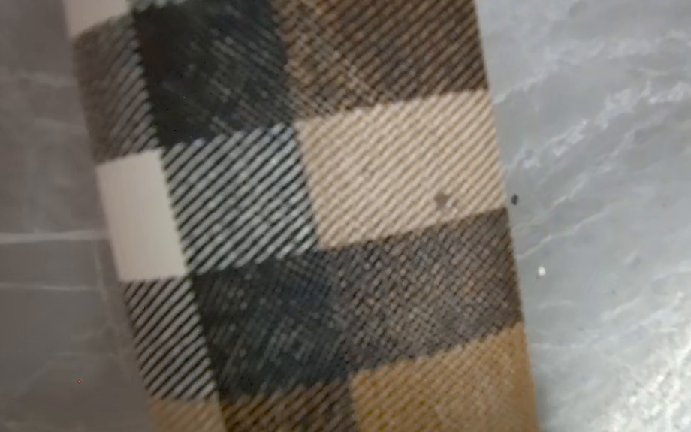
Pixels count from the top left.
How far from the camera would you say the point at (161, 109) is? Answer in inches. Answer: 2.7 inches
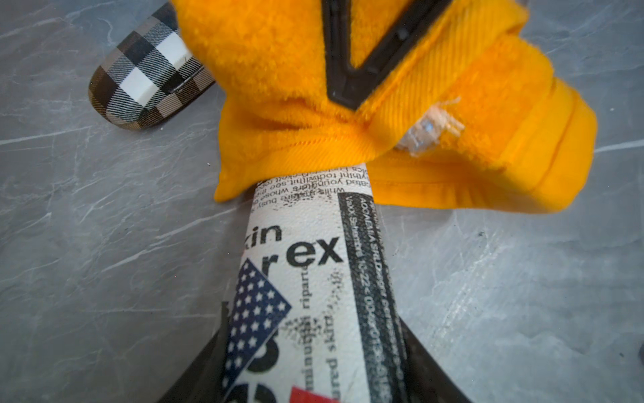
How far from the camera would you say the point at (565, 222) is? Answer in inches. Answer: 5.4 inches
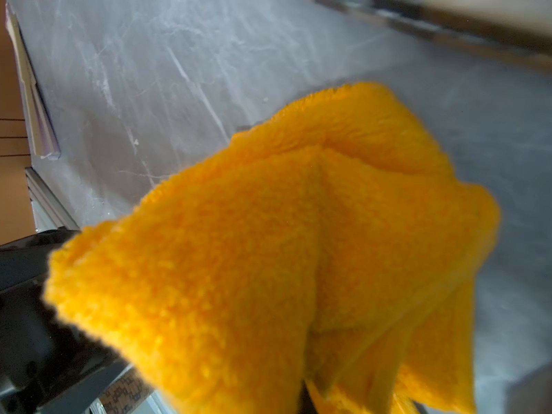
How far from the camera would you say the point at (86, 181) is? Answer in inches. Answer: 12.2 inches
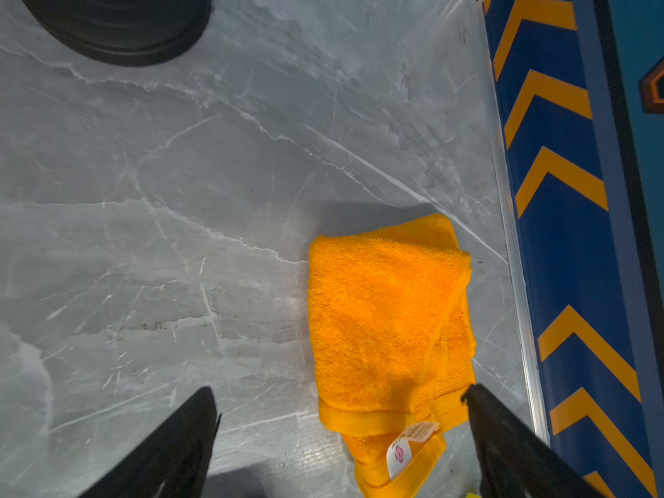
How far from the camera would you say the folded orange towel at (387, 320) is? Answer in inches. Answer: 8.4 inches
